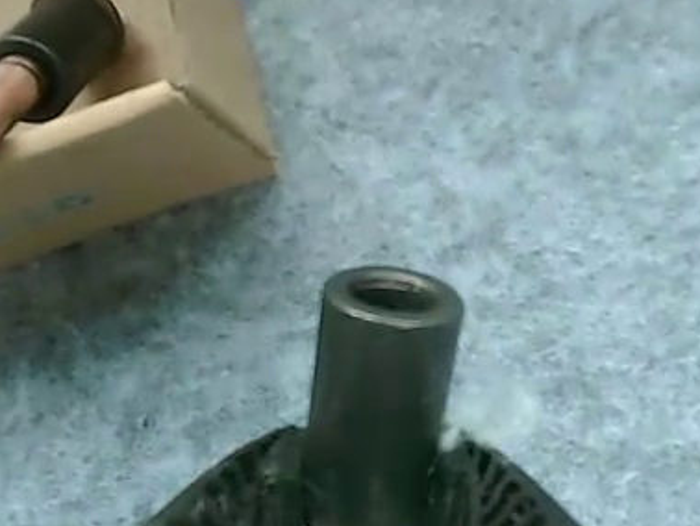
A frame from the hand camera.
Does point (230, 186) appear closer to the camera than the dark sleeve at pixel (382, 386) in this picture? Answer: No.
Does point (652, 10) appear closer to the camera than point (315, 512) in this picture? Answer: No.
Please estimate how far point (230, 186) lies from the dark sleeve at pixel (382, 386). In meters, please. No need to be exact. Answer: 0.10 metres.
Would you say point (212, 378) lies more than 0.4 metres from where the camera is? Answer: No.
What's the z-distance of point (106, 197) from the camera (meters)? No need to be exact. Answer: 0.18 metres.
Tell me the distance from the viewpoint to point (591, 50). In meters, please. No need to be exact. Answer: 0.18 metres.
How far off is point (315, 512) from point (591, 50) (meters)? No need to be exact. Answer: 0.12 metres.
